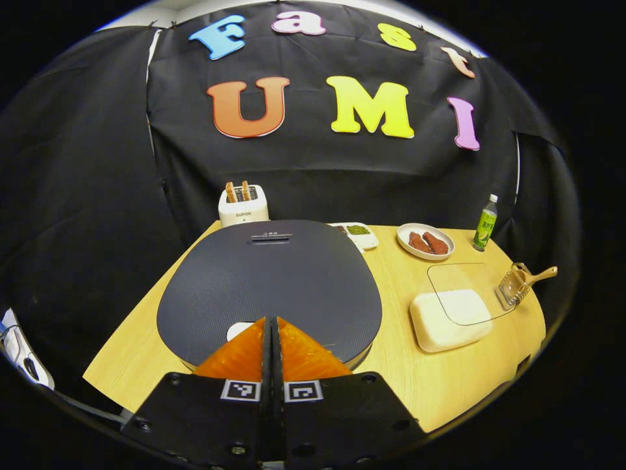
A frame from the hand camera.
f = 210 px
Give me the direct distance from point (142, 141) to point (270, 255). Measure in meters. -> Roughly 0.825 m in a straight line.
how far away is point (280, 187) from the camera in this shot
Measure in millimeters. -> It's roughly 795 mm from the lens.
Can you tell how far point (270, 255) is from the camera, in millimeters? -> Estimated at 224 mm.
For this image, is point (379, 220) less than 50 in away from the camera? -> Yes
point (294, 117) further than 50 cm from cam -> Yes
